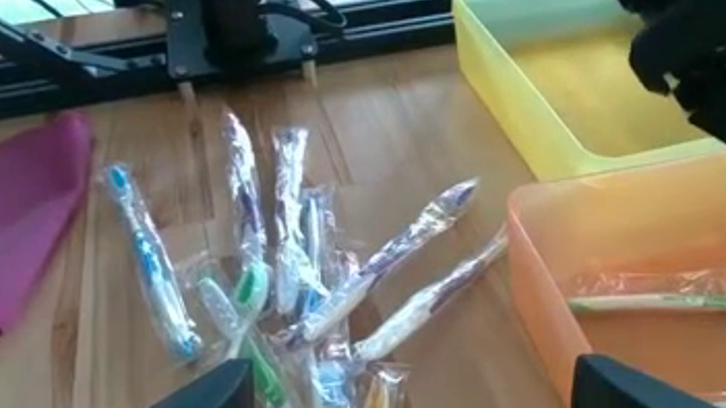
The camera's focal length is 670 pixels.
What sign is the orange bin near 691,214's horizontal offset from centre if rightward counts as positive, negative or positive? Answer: positive
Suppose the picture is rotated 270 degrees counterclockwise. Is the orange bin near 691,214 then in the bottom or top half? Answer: bottom
